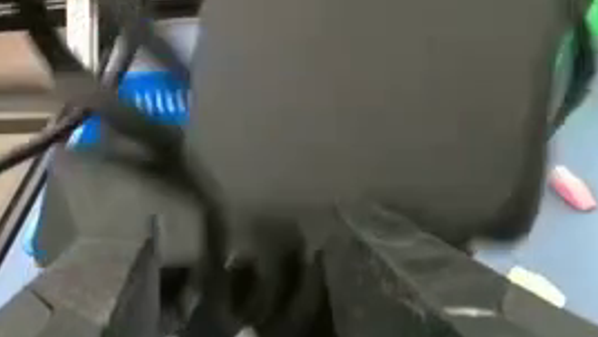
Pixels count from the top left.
- pixel (550, 70) camera range: 11.0 cm
- viewer distance to pixel (449, 148): 11.3 cm
- measured depth of pixel (351, 65): 11.9 cm
- pixel (451, 43) depth estimate: 11.3 cm
